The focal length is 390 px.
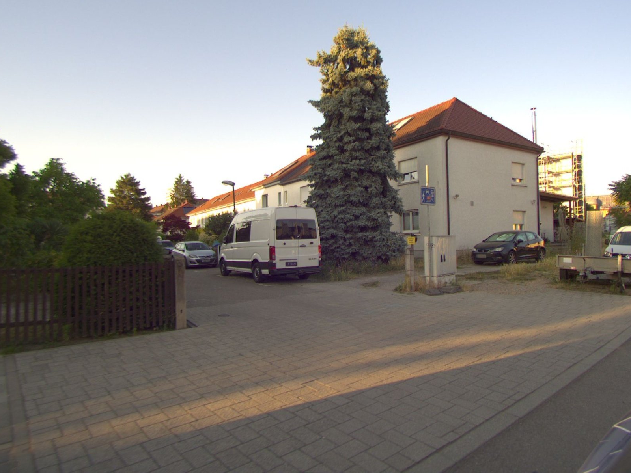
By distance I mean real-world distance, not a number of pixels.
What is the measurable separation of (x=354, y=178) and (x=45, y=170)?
1548 centimetres

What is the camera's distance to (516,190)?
21790 millimetres

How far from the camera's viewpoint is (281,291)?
11191 millimetres

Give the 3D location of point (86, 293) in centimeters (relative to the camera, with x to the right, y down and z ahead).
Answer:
(-335, 81, 573)

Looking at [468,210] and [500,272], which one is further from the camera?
[468,210]

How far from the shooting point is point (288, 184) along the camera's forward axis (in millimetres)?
31939

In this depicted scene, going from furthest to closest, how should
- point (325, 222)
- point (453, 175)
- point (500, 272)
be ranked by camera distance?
point (453, 175) > point (325, 222) > point (500, 272)

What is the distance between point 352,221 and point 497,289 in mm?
6680

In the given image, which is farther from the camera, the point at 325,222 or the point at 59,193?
the point at 59,193

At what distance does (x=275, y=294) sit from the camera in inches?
410

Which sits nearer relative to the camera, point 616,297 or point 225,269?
point 616,297

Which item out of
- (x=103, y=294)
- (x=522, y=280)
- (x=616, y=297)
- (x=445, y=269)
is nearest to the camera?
(x=103, y=294)

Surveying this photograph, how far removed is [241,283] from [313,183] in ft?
21.2

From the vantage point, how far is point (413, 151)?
66.2ft

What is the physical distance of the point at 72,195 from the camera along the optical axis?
785 inches

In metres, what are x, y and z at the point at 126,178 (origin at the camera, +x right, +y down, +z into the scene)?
(-33.15, -9.74, 68.07)

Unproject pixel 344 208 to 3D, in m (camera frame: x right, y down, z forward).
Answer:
(1.21, -1.11, 16.03)

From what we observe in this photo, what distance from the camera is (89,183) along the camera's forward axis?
2025 cm

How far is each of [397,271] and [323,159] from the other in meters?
5.66

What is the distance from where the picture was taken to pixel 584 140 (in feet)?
183

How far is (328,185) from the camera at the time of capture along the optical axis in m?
16.9

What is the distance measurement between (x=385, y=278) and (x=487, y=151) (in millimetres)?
11132

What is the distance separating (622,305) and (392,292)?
484cm
